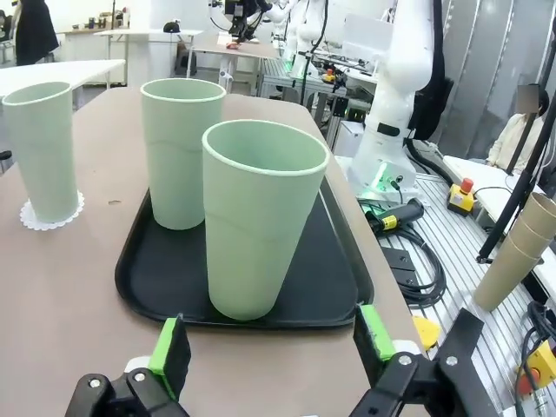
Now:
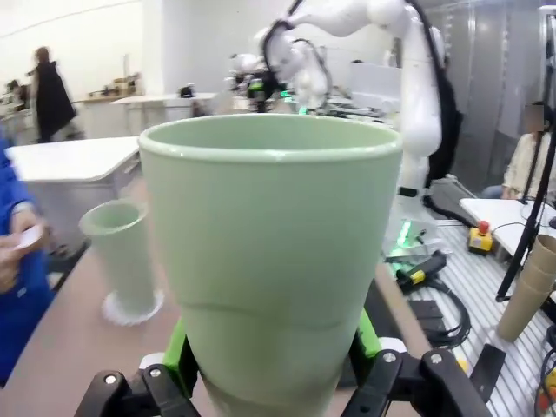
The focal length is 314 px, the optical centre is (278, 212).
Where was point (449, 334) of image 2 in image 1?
[421, 291]
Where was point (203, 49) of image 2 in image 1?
out of view
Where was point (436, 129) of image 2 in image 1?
[428, 63]
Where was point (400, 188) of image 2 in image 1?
[380, 125]
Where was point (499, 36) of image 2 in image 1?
[505, 16]
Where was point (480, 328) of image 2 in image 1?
[456, 291]
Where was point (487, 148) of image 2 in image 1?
[474, 123]
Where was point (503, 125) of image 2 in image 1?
[493, 104]
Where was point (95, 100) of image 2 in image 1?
[79, 32]
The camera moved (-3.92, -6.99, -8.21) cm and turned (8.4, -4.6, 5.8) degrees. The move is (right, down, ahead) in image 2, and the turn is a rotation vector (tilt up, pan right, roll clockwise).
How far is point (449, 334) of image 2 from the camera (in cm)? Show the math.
In image 1: (421, 291)
Lens distortion: too large to triangulate
Estimated depth ≈ 58.4 cm
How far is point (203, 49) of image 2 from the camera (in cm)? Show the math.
In image 1: out of view, so can't triangulate
Estimated depth ≈ 371.1 cm
